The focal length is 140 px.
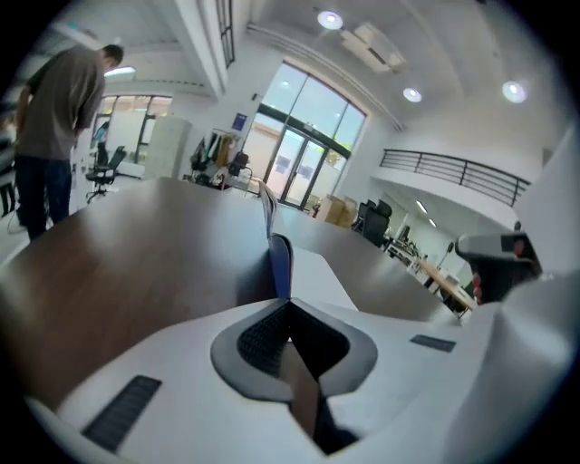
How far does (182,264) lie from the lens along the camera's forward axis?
0.186 metres

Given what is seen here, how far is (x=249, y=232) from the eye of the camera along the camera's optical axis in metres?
0.359

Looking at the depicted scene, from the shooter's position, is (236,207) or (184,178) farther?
(184,178)

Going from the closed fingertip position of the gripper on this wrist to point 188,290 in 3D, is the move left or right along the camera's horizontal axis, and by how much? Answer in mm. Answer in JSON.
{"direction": "left", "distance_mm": 146}

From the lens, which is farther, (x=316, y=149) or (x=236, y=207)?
(x=316, y=149)

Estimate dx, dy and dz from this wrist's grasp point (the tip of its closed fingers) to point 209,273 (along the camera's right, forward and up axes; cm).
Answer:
(-13.4, 8.6, -1.3)

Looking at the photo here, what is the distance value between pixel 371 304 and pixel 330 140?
518.6 centimetres

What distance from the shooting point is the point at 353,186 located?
187.73 inches

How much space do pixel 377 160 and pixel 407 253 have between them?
3635 mm

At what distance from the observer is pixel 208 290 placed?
17.0cm

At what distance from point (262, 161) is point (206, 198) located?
401.1 cm

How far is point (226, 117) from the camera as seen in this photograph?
275.6cm

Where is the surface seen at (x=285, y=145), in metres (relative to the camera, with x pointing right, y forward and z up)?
(-0.084, 3.855, 2.696)

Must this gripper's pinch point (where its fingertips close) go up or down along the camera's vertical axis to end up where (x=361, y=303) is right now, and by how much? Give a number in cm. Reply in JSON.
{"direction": "down", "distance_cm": 10.4}

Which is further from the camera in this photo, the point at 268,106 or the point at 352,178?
the point at 352,178

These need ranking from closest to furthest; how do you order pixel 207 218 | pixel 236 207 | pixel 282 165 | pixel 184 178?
pixel 207 218
pixel 236 207
pixel 184 178
pixel 282 165

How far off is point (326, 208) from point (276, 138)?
2668 mm

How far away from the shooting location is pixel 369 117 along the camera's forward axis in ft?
11.978

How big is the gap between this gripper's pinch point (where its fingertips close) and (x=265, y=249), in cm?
21.4

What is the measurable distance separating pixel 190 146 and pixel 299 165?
328.3cm

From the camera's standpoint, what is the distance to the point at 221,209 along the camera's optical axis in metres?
0.420

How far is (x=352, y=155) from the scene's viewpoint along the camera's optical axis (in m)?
4.350

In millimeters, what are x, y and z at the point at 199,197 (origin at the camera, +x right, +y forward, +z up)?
(-325, 442, 127)

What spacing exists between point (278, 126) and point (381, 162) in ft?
13.487

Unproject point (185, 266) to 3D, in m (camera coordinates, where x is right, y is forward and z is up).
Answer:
(-0.164, 0.184, -0.056)

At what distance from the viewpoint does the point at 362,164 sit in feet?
14.576

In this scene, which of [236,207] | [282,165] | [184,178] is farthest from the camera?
[282,165]
